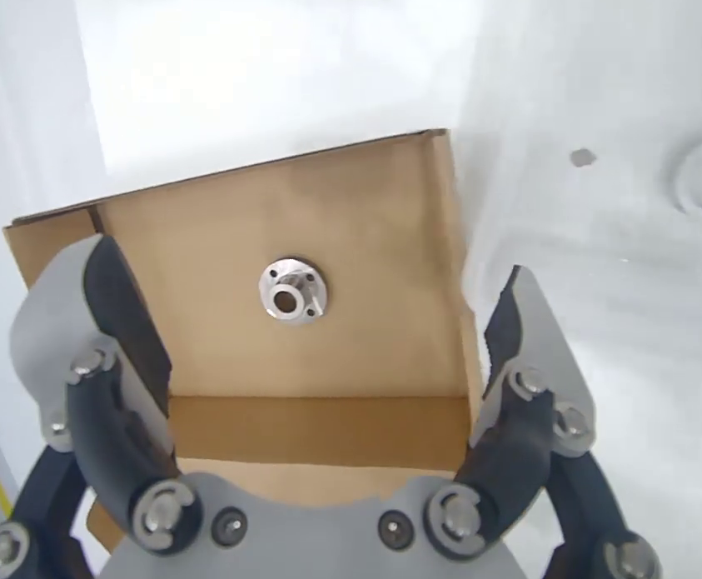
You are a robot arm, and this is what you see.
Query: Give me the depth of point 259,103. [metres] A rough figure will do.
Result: 0.26 metres
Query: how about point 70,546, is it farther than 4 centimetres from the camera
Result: yep
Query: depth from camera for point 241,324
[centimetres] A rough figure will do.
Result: 33 centimetres
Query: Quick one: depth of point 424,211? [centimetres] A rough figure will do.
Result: 27 centimetres
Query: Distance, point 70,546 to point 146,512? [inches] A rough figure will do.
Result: 1 inch
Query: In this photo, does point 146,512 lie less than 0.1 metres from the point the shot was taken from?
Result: yep
